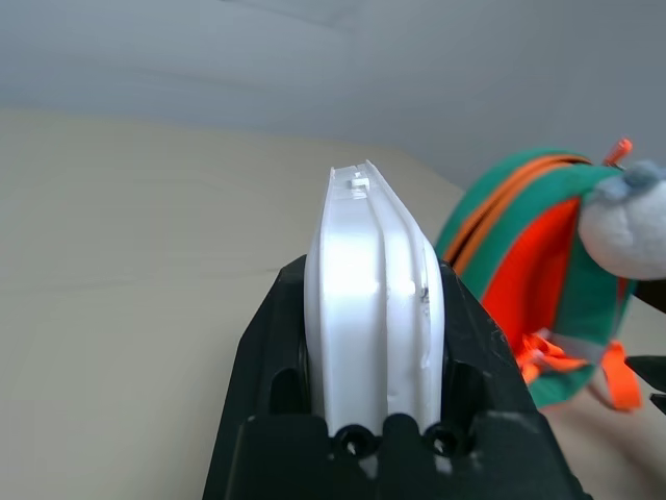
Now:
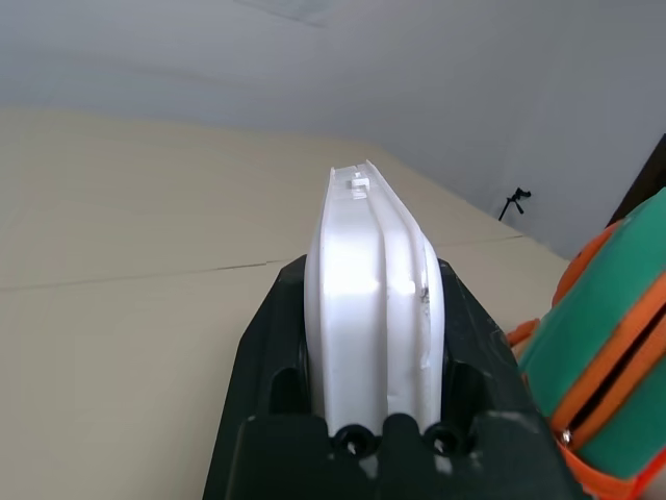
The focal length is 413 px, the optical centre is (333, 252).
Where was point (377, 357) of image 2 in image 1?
moved
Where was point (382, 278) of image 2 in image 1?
moved
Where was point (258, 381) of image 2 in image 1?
on the gripper
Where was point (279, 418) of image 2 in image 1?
on the gripper
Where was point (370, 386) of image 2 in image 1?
moved
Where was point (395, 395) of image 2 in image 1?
moved
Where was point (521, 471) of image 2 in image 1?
on the gripper
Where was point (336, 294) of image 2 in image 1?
moved
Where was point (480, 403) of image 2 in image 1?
on the gripper
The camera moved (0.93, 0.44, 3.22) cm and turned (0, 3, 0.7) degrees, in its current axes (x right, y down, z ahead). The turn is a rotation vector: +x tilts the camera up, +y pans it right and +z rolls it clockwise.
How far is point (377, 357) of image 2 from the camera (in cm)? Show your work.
In image 1: it moved, so can't triangulate
Depth by eye ≈ 7.7 cm
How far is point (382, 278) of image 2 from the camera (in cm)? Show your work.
In image 1: it moved, so can't triangulate
Depth by eye ≈ 7.9 cm
